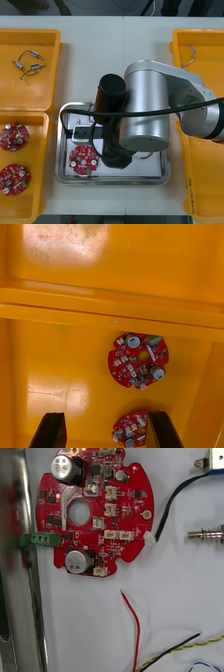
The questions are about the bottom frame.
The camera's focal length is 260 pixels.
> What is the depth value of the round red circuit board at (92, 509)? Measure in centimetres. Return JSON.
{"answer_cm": 18.5}
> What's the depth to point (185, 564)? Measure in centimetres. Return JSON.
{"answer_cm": 18.7}
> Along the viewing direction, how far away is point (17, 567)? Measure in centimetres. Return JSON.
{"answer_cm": 19.4}
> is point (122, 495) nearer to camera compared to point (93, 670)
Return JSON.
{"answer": true}
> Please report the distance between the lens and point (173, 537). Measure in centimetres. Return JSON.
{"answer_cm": 18.7}
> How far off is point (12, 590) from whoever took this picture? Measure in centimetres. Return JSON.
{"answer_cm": 18.8}
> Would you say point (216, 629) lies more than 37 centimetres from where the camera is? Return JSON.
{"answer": false}
